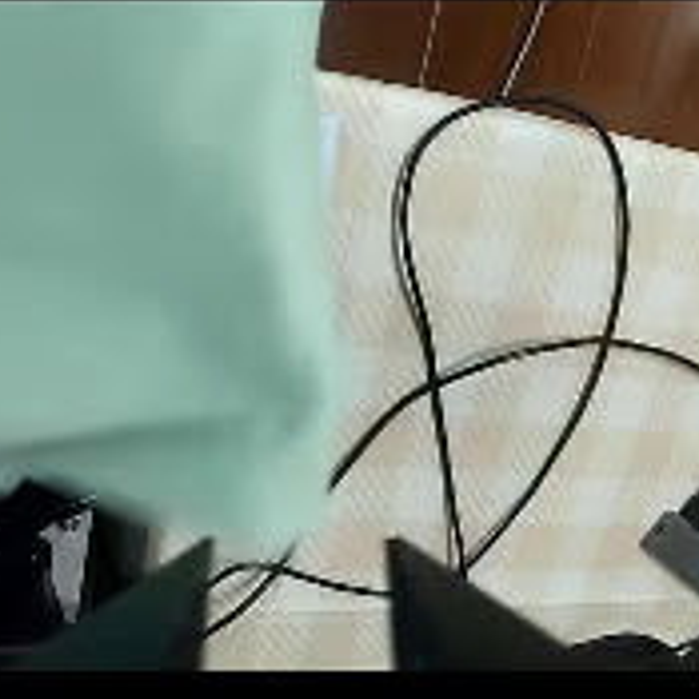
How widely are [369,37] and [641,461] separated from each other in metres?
0.978

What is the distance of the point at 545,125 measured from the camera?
1.675ft

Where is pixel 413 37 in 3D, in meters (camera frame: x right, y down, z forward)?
(0.099, -0.489, 1.469)

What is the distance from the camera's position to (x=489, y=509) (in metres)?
0.592

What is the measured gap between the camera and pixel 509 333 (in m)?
0.555

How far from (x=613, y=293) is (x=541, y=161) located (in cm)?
10.7

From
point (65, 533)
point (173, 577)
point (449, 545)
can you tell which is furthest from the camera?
point (449, 545)

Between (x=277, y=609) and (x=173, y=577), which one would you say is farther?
(x=277, y=609)

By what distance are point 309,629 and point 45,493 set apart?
0.630 ft

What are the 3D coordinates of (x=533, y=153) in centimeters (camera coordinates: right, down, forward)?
(10.2, -10.9, 52.4)

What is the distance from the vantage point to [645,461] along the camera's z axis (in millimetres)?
650

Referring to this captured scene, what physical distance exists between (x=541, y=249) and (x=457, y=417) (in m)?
0.110

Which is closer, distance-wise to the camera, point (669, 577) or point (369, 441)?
point (369, 441)

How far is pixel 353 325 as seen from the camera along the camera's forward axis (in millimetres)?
501

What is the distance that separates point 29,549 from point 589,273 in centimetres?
36.1

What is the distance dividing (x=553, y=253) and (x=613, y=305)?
0.063 m

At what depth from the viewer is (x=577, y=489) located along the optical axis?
62.6cm

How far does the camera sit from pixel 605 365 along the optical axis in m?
0.603

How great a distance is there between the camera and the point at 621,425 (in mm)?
627

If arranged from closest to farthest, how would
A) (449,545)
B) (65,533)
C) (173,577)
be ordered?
1. (173,577)
2. (65,533)
3. (449,545)

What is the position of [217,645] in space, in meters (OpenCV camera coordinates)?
(-0.076, 0.172, 0.521)

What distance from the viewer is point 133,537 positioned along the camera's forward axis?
1.574ft

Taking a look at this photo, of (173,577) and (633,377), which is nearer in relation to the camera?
(173,577)
